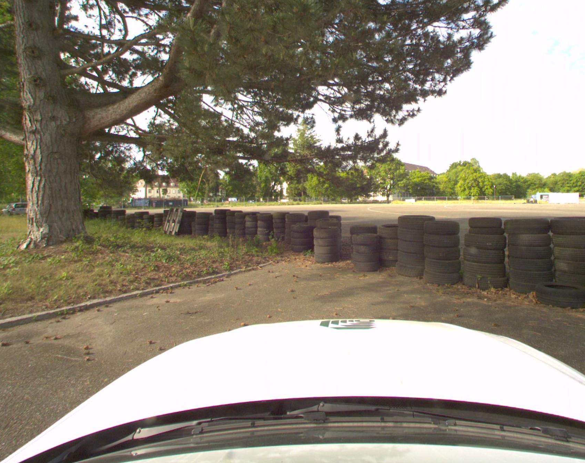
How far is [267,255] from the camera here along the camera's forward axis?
29.2ft

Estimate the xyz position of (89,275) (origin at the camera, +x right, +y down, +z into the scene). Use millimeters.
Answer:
(-3362, 692, 6449)

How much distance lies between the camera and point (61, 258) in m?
7.16

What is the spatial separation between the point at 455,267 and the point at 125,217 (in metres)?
17.0

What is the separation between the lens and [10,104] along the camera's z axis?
43.7ft

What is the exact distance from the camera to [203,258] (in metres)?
7.86

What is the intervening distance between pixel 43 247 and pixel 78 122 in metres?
2.77

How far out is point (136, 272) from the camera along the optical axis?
22.0 feet

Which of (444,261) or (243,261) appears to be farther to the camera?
(243,261)

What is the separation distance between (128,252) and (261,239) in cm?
367

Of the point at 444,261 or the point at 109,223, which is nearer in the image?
the point at 444,261

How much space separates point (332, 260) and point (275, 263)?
54.1 inches

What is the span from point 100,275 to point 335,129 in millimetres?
7121

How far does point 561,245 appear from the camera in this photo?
4547 mm

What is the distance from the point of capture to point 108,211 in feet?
67.2

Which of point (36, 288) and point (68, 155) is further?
point (68, 155)

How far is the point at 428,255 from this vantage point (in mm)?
5802

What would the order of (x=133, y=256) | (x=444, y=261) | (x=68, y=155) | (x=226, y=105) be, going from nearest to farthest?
(x=226, y=105), (x=444, y=261), (x=133, y=256), (x=68, y=155)

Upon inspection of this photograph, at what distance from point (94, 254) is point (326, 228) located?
5049 millimetres

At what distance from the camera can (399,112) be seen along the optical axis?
805 centimetres

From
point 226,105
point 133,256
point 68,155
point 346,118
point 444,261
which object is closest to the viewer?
point 226,105

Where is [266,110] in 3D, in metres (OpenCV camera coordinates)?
(-0.29, -1.45, 4.02)

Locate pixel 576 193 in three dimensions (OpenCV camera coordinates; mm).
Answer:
(67285, -8335, 69728)
